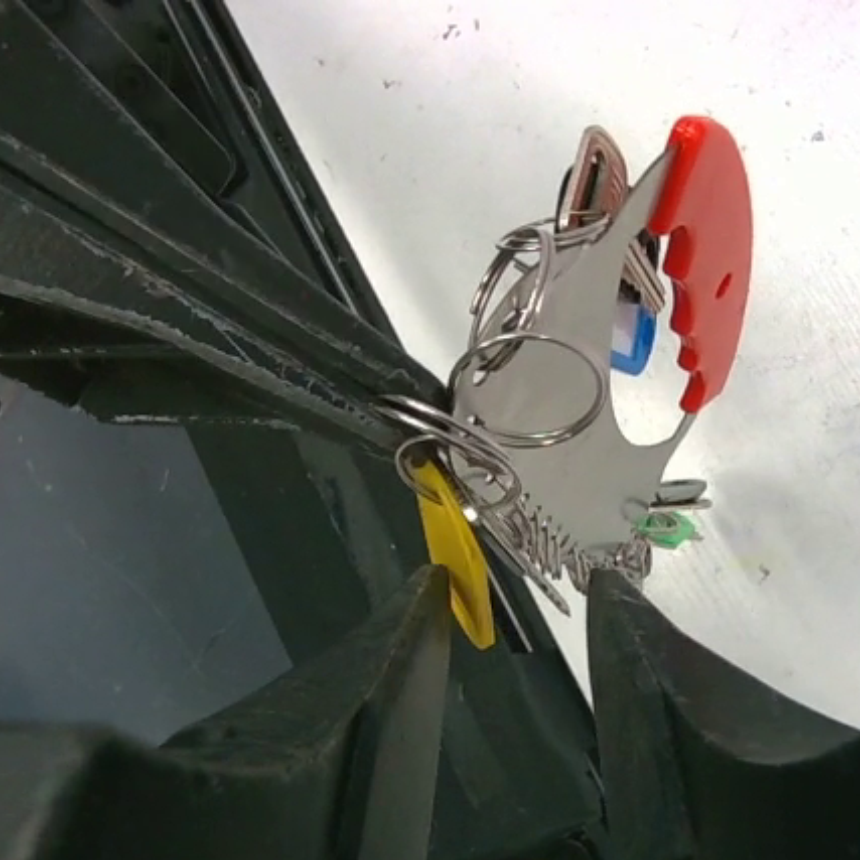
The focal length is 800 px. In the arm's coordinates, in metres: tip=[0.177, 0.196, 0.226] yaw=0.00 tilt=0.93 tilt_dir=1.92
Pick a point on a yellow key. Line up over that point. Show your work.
Yellow key: pixel (452, 542)
Spot straight below the gripper: (732, 515)
Offset right in the image ≈ -0.003 m
Offset up in the image ≈ 0.008 m, after correcting for the viewing angle (in raw pixels, the point is below the landing spot)
Image right, in the arm's axes = (cos(yaw), sin(yaw)) = (cos(0.00), sin(0.00)) = (1.000, 0.000)
Image up, in the arm's axes = (-sin(yaw), cos(yaw)) = (0.000, 1.000)
Move = offset right × image right + offset up × image up = -0.003 × (1.000, 0.000) + 0.008 × (0.000, 1.000) = (-0.003, 0.008) m
Goal = tip + move = (0.177, 0.196) + (-0.003, 0.008) = (0.174, 0.204) m
Length of the move = √((-0.003)² + 0.008²) = 0.009 m
Lined up to begin with (within 0.02 m)? 0.009 < 0.02, so yes
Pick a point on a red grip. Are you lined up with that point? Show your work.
Red grip: pixel (703, 206)
Spot straight below the gripper: (732, 515)
Offset right in the image ≈ 0.032 m, after correcting for the viewing angle (in raw pixels, the point is left of the landing spot)
Offset up in the image ≈ 0.070 m
Image right, in the arm's axes = (cos(yaw), sin(yaw)) = (cos(0.00), sin(0.00)) = (1.000, 0.000)
Image up, in the arm's axes = (-sin(yaw), cos(yaw)) = (0.000, 1.000)
Move = offset right × image right + offset up × image up = 0.032 × (1.000, 0.000) + 0.070 × (0.000, 1.000) = (0.032, 0.070) m
Goal = tip + move = (0.177, 0.196) + (0.032, 0.070) = (0.209, 0.266) m
Length of the move = √(0.032² + 0.070²) = 0.077 m
Lined up (within 0.02 m)? 0.077 ≥ 0.02, so no
